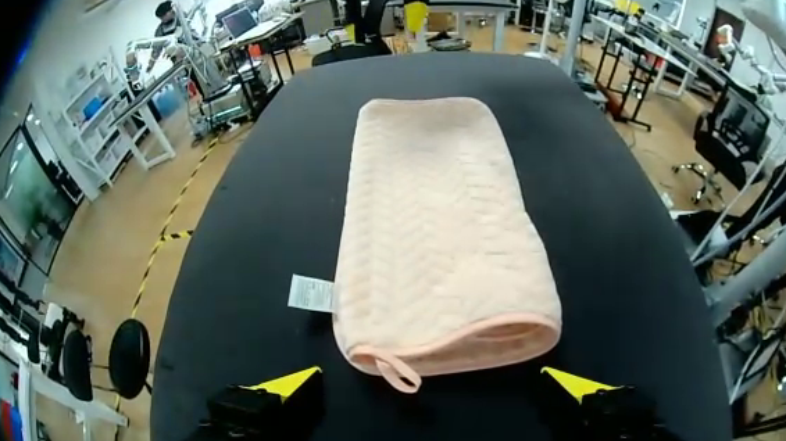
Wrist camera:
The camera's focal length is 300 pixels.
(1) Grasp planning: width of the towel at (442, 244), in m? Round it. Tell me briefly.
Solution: Edge to edge, the towel at (442, 244) spans 0.17 m.
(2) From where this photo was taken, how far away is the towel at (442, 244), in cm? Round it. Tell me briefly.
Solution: In this image, the depth of the towel at (442, 244) is roughly 24 cm.
